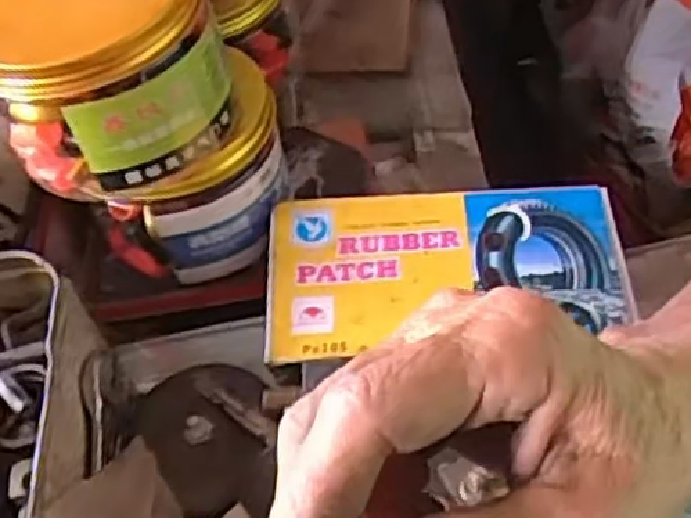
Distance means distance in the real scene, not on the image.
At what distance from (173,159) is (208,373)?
0.080 metres

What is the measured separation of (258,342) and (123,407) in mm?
58

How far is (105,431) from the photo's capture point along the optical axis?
0.341m

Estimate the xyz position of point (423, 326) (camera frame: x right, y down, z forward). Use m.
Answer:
(0.019, 0.016, 0.221)

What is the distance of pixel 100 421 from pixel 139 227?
0.249ft

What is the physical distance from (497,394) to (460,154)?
381mm

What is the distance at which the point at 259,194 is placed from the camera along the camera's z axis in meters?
0.368

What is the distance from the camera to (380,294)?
1.150ft

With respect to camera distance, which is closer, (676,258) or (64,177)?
(64,177)

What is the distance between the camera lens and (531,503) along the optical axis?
203 millimetres

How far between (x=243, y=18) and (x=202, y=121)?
0.313 ft

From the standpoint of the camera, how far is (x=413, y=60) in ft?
2.011

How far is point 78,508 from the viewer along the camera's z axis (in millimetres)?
293

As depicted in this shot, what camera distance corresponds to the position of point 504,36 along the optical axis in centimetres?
166.9

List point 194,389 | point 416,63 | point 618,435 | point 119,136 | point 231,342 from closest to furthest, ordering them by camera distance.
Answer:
1. point 618,435
2. point 119,136
3. point 194,389
4. point 231,342
5. point 416,63

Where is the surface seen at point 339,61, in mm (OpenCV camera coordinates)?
(-4, -134, 610)

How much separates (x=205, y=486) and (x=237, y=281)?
0.095 metres

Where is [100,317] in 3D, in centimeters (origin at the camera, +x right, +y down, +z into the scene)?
(-10.1, 2.4, 38.9)

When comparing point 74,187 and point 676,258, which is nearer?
point 74,187

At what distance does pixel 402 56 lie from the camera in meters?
0.617

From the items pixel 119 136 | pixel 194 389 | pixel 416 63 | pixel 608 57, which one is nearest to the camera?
pixel 119 136

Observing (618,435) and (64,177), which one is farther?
(64,177)

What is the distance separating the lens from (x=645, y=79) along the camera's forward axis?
1070 mm
